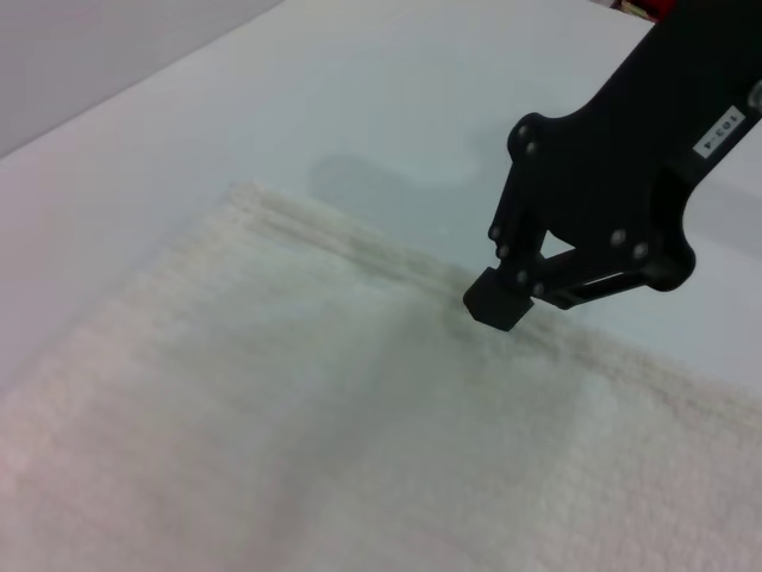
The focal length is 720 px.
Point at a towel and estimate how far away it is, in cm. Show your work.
Location: (287, 399)
Edge pixels: (25, 379), (699, 379)
Span in the image = 699 − 25 = 674 px
Actual span ≈ 26.2 cm
Distance from the camera = focal length × actual span ÷ span in the image = 720 × 26.2 ÷ 674 = 28.0 cm
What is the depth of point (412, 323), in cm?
30.3
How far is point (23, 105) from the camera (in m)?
0.35
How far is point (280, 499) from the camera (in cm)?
23.8
